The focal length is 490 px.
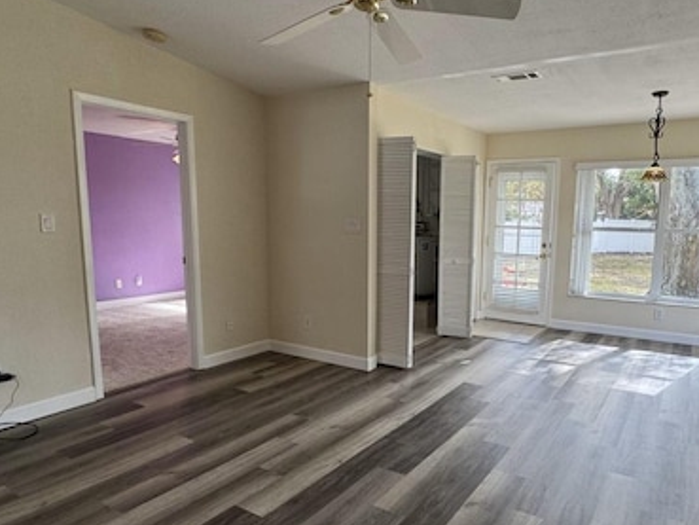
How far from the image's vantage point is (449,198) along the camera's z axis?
5539 millimetres

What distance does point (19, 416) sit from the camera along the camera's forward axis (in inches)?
137

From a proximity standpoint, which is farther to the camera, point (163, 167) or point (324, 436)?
point (163, 167)

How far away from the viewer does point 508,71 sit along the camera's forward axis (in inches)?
147

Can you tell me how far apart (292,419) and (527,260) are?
4.01 meters

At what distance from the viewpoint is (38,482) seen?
2715 mm

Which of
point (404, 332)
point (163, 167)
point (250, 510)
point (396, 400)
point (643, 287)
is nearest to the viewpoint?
point (250, 510)

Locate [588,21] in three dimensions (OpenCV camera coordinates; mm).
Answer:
(1424, -1425, 2794)

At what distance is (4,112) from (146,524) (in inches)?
103

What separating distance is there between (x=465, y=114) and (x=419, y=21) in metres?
2.35

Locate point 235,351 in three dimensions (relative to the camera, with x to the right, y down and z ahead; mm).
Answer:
(-1054, 865, 4850)

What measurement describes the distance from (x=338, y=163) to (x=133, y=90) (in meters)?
1.63

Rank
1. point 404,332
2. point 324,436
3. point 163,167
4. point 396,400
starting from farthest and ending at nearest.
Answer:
point 163,167 → point 404,332 → point 396,400 → point 324,436

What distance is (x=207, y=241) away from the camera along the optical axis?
456 cm

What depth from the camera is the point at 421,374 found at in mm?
4283

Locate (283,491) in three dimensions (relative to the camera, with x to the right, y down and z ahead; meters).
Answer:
(-0.32, 1.17, 2.49)

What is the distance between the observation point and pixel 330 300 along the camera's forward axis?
182 inches

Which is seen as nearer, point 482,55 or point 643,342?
point 482,55

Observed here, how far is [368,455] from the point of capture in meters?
2.82

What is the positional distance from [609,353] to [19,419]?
4959 mm

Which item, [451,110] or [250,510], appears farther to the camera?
[451,110]

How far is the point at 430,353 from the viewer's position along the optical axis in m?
4.95

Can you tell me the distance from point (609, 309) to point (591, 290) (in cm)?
32
